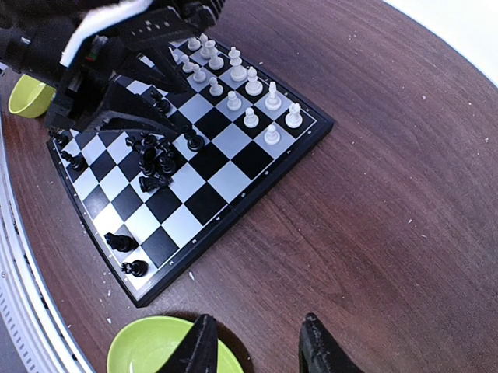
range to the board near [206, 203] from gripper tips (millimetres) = 172
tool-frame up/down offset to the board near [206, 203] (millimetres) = down by 32
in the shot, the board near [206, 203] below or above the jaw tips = above
